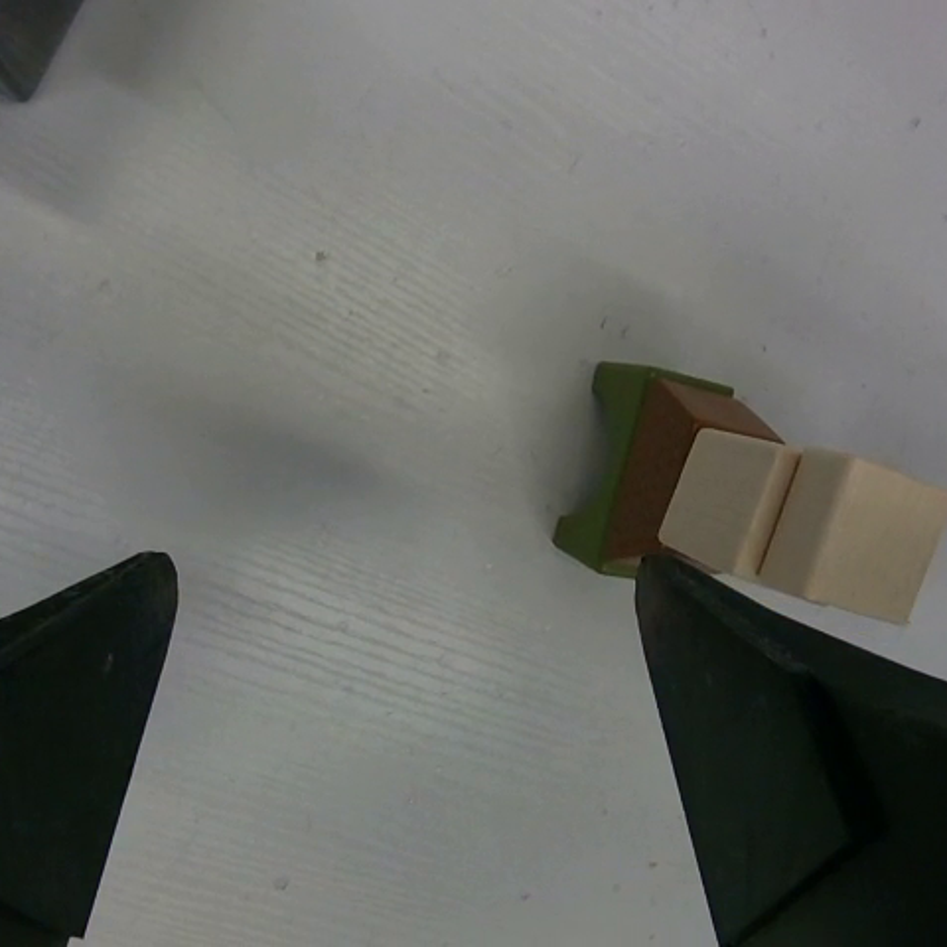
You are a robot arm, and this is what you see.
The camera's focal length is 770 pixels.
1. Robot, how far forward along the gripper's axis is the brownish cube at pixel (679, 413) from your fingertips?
2.4 in
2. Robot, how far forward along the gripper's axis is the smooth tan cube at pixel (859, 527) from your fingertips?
0.5 in
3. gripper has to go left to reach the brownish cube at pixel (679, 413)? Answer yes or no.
No
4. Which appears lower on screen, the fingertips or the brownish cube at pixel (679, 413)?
The fingertips
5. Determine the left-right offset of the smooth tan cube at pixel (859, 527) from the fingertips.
Right 3.6 in
